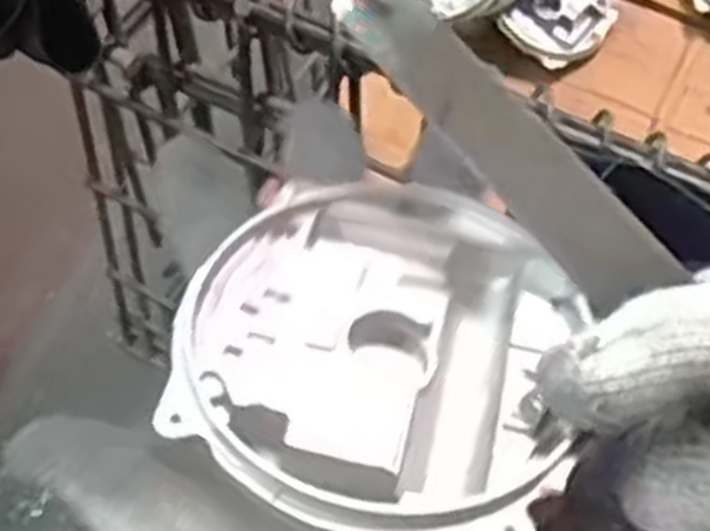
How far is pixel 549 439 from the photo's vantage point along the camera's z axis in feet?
0.903

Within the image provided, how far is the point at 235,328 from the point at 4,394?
2.268 feet

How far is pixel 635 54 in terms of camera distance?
0.957 m

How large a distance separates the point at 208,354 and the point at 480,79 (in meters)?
0.103

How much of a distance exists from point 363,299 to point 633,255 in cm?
7.3

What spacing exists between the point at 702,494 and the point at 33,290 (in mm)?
788

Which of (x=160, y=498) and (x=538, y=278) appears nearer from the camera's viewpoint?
(x=160, y=498)

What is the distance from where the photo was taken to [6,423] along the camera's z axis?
0.917 meters

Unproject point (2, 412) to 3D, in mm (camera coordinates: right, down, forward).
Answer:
(-296, 123, 918)

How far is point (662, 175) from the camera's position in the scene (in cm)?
47.0

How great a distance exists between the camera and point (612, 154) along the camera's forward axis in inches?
18.53

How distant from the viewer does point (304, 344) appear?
286mm

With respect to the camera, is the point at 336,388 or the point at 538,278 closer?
the point at 336,388

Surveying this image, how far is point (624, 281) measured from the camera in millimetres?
293

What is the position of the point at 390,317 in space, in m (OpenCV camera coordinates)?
(0.009, 0.014, 0.298)

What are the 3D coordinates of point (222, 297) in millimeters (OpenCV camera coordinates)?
(-36, 9, 296)

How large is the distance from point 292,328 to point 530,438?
0.221 ft

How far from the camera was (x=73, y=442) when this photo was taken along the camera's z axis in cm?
27.4

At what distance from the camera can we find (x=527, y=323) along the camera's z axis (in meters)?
0.304

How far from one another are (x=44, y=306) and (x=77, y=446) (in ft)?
2.396
